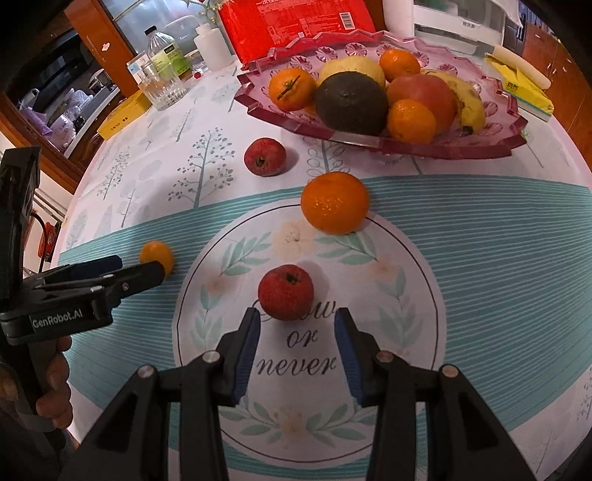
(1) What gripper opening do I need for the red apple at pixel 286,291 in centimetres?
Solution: 3.3 centimetres
